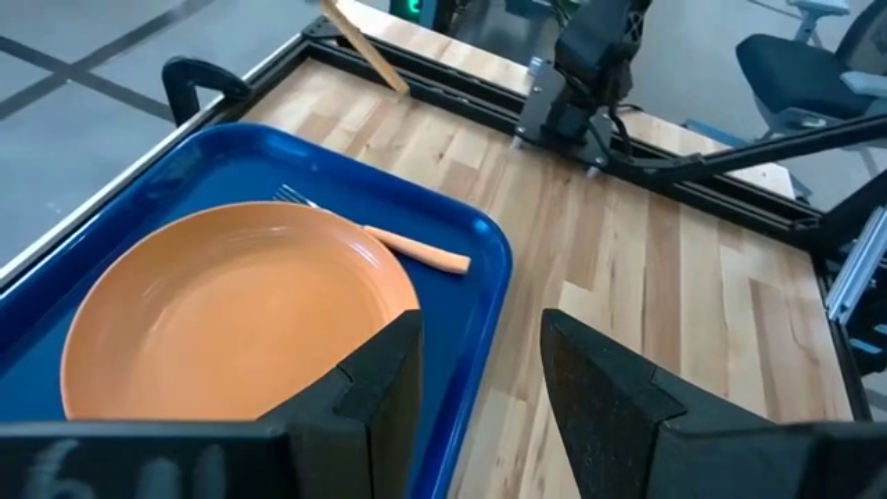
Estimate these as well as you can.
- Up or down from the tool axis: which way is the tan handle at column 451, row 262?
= down
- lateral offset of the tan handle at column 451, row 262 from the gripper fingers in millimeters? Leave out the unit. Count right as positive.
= -7
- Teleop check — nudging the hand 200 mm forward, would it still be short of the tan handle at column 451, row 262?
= Yes
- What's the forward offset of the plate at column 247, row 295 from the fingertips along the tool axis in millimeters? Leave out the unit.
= 254
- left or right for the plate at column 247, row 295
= left
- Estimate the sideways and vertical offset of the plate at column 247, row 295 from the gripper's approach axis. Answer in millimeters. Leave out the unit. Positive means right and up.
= (-183, -110)
